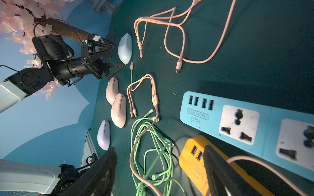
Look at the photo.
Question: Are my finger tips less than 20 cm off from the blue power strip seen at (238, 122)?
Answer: Yes

